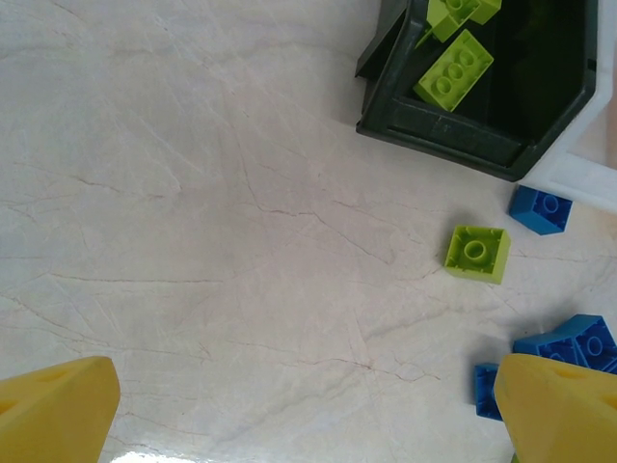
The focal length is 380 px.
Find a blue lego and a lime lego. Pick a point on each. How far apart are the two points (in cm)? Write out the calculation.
Blue lego: pixel (540, 209), depth ≈ 26.7 cm
Lime lego: pixel (477, 253), depth ≈ 24.9 cm
Gap in the image plane ≈ 6.1 cm
Depth gap = 26.7 − 24.9 = 1.8 cm
Total distance = √(gap in the image plane² + depth gap²) = √(6.1² + 1.8²) = 6.4 cm
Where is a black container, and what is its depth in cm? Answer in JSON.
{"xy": [464, 135], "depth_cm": 23.2}
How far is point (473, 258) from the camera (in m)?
0.242
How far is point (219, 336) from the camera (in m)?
0.217
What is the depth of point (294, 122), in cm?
24.7
